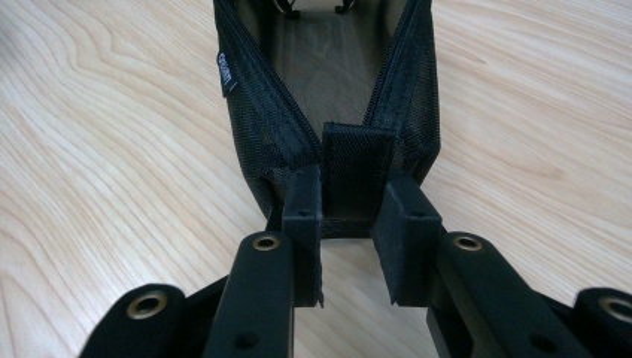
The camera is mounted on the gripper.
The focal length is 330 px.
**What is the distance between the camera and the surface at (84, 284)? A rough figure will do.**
Approximately 15 centimetres

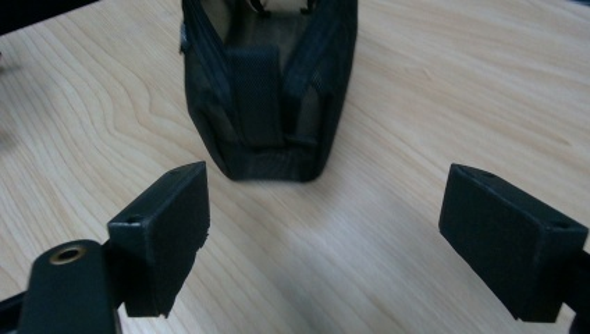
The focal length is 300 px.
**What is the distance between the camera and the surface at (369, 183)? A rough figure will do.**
Approximately 17 centimetres

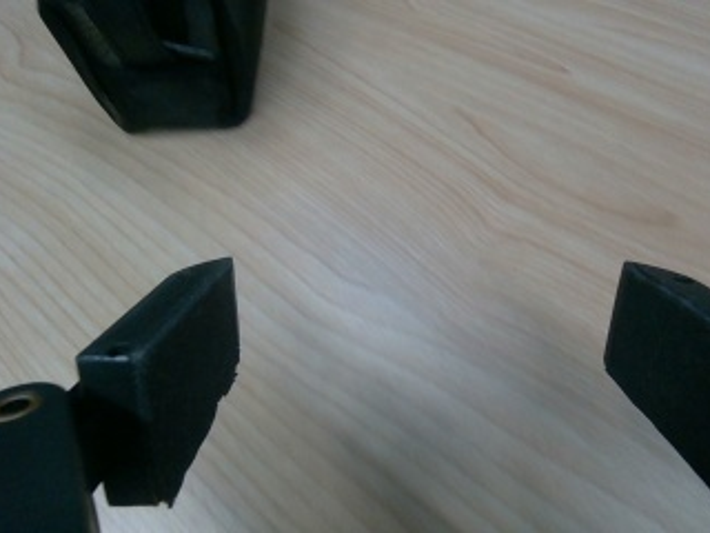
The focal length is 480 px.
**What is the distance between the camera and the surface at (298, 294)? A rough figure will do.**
Approximately 16 centimetres

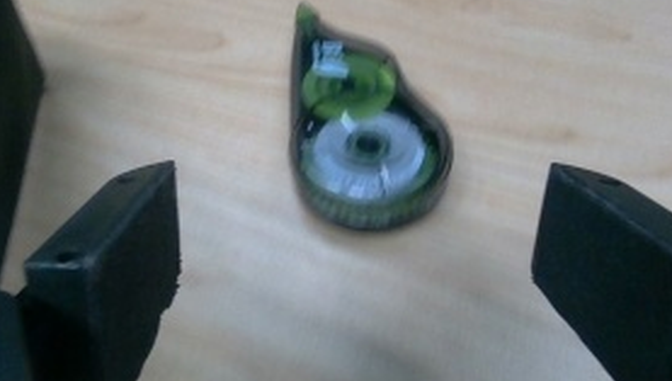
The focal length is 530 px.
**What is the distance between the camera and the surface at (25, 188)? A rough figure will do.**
Approximately 17 centimetres

